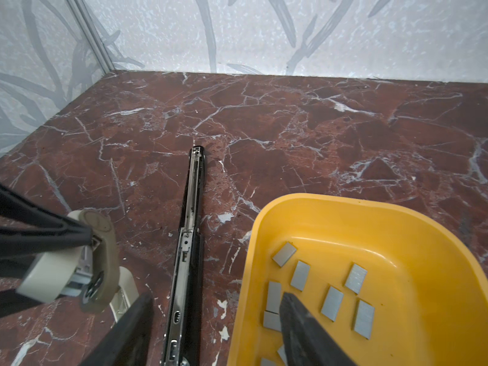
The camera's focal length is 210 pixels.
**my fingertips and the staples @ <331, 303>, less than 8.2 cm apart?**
no

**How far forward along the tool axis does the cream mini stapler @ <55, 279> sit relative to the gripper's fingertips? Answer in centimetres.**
0.8 cm

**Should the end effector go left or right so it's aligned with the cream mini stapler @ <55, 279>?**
left

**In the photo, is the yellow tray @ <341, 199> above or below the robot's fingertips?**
above

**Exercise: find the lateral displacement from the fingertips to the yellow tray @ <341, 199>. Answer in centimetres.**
12.5 cm right

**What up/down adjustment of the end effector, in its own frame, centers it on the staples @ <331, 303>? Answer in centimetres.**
9.7 cm down

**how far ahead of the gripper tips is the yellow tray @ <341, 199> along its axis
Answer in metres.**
0.109 m

